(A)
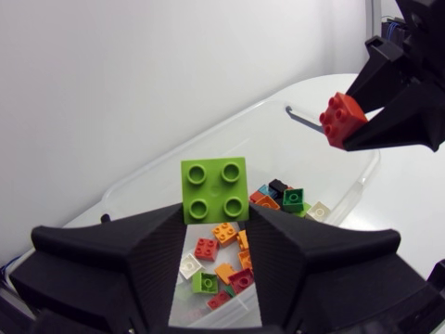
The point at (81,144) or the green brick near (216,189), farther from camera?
I think the point at (81,144).

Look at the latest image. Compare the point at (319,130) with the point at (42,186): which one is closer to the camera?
The nearer one is the point at (319,130).

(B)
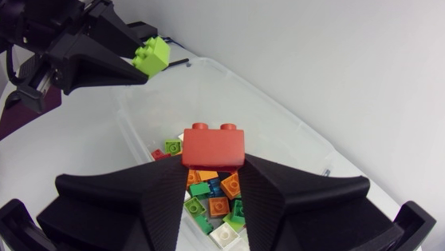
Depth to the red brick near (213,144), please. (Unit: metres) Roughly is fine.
Approximately 0.09 m.

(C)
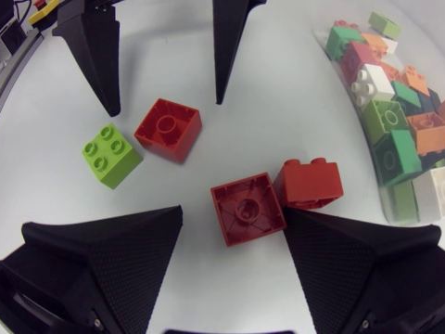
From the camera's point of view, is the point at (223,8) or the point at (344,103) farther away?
Farther: the point at (344,103)

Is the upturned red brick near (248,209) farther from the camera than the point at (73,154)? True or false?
false

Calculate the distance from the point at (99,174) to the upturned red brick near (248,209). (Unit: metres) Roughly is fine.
Straight line: 0.09 m.

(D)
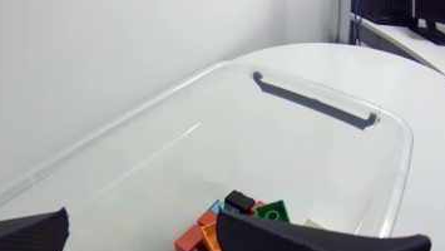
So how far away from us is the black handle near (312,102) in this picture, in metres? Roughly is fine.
Close to 0.24 m.

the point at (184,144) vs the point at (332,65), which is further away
The point at (332,65) is the more distant one.

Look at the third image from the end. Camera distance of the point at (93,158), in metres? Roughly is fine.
I'd say 0.33 m.

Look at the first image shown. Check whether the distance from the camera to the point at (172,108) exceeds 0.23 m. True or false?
true

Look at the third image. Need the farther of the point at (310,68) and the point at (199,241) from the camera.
My answer is the point at (310,68).

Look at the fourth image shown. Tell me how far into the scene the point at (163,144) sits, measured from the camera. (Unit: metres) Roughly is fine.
The point at (163,144) sits about 0.23 m away.

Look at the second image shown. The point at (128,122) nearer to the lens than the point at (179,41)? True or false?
true

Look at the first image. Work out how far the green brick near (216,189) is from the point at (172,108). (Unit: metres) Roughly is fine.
roughly 0.44 m

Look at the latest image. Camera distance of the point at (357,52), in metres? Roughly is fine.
It's about 0.82 m away.

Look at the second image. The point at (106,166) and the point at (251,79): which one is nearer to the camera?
The point at (106,166) is closest.

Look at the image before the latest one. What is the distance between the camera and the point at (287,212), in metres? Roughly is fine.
Its depth is about 0.10 m.

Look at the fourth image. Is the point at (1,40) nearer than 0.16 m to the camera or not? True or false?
false

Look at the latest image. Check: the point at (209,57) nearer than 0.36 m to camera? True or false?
false

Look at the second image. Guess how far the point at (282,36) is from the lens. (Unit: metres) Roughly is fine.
I'd estimate 0.43 m.

